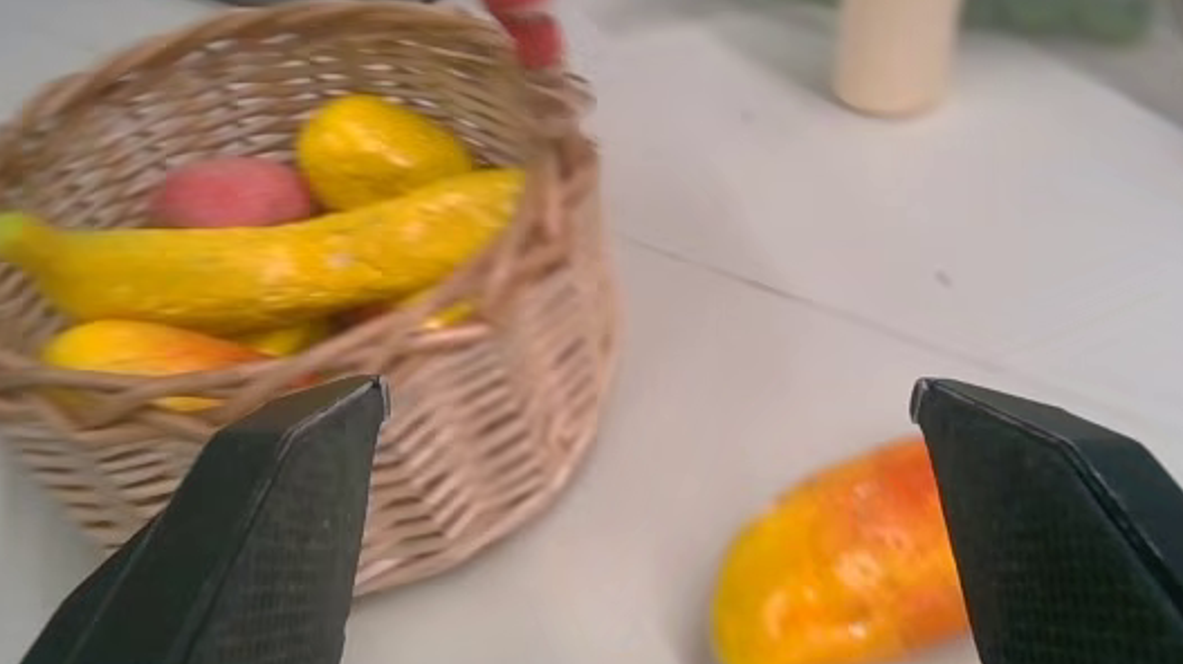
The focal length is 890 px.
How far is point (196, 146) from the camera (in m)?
0.331
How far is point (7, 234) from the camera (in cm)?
23.7
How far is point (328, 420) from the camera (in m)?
0.084
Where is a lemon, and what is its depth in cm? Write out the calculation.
Position in the image: (369, 149)
Edge pixels: (302, 169), (436, 124)
Apparent size = √((436 − 302)² + (169 − 124)²) = 141 px
Real size ≈ 5.2 cm
Distance from the camera = focal length × real size ÷ apparent size = 890 × 5.2 ÷ 141 = 32.8 cm
